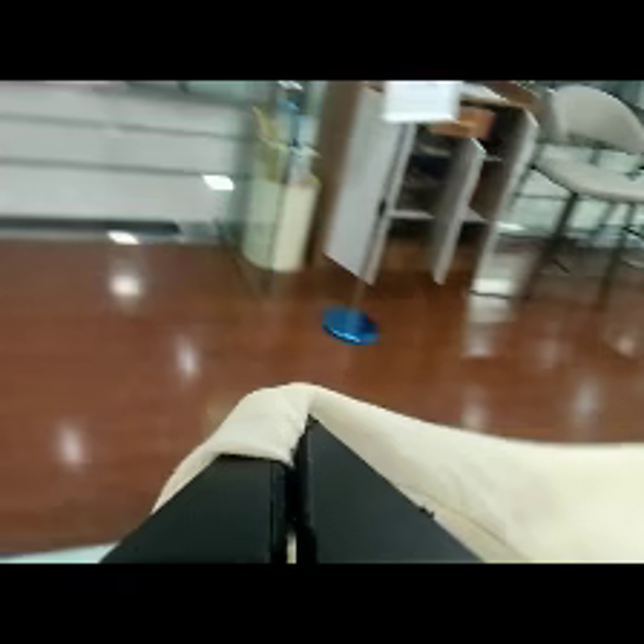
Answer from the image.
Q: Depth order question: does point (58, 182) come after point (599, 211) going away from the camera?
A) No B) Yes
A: A
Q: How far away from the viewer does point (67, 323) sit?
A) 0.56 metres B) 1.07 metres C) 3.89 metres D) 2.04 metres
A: D
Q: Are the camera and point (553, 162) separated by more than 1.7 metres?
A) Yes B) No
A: A
